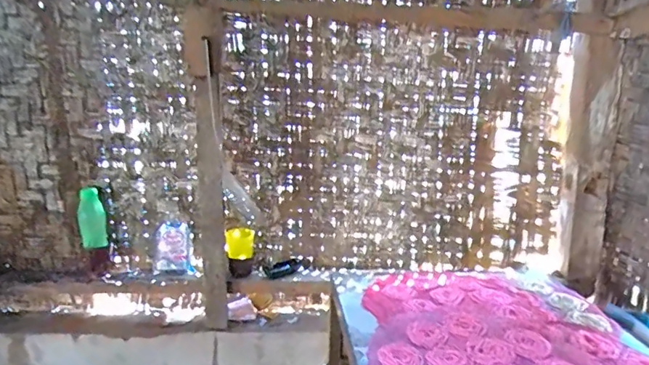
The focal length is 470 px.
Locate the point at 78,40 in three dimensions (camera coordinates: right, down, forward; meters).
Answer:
(-0.573, -0.331, 1.090)

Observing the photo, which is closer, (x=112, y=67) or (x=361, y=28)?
(x=112, y=67)

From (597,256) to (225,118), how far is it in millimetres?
1091

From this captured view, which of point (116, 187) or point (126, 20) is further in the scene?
point (116, 187)

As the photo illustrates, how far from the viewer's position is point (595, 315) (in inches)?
36.96

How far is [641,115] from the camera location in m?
1.13

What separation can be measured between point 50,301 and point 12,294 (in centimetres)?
10.5

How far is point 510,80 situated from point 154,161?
1.02 m

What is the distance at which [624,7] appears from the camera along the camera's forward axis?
3.455ft

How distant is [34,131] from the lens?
4.022 ft

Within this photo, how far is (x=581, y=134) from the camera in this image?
1252mm

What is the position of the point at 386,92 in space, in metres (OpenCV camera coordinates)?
(0.176, -0.254, 1.325)

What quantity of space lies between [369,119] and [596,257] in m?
0.73

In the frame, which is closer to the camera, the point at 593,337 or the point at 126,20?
the point at 593,337

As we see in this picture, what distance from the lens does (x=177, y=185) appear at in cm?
131.1

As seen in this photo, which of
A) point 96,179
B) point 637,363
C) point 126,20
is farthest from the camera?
point 96,179

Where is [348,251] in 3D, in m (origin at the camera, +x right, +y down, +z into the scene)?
(0.074, 0.207, 1.413)

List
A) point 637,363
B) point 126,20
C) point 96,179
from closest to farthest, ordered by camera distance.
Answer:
point 637,363, point 126,20, point 96,179

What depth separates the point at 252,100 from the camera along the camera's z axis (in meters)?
1.27

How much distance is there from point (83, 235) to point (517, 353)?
43.75 inches

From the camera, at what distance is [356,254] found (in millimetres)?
1414

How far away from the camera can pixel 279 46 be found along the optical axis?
1263mm

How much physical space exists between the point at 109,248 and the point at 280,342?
21.62 inches
